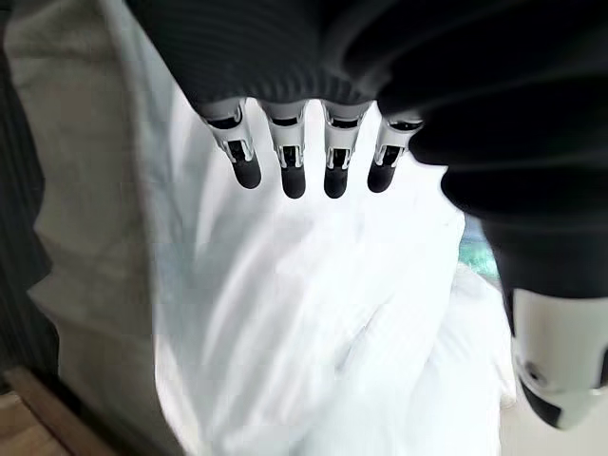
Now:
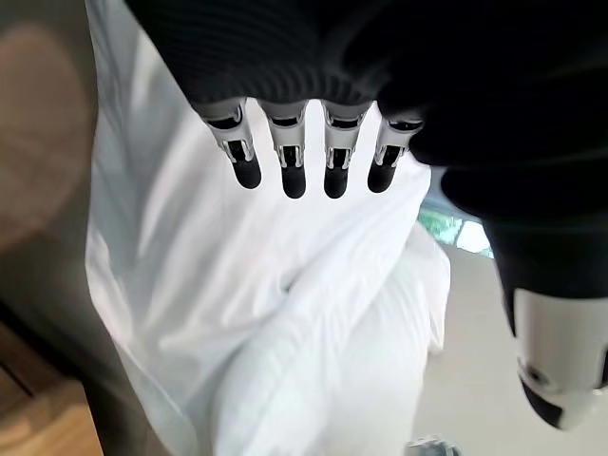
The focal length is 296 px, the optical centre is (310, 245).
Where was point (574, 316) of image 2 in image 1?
on the gripper
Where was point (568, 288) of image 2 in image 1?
on the gripper
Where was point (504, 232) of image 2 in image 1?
on the gripper
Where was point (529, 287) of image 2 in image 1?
on the gripper
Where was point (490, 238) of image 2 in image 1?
on the gripper
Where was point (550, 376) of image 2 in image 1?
on the gripper
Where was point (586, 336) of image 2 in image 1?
on the gripper
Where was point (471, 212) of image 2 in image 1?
on the gripper
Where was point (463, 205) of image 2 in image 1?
on the gripper
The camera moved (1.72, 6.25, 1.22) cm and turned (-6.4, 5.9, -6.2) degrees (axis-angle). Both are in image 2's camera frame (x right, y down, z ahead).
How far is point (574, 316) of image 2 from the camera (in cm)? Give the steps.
Same point in image 1: it moves with the camera, so can't triangulate
Depth ≈ 5.9 cm
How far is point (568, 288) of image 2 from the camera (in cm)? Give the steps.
Same point in image 1: it moves with the camera, so can't triangulate
Depth ≈ 5.7 cm
